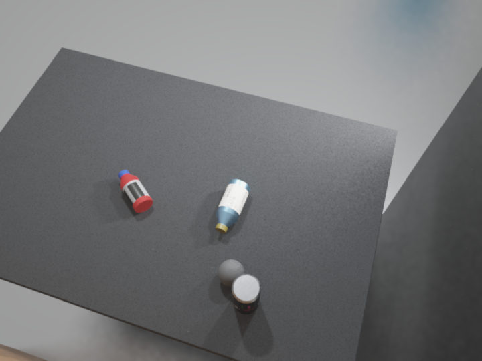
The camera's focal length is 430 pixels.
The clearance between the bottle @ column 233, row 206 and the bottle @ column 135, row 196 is 7.0 inches.
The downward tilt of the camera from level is 61°.
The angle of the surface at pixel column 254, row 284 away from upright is 89°.
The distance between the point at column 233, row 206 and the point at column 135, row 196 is 10.5 inches.
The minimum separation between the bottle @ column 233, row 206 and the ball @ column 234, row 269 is 3.1 inches.
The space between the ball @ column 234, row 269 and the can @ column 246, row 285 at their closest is 0.2 inches.
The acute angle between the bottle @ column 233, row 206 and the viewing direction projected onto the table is 21°.
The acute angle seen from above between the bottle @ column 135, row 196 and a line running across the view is 55°.
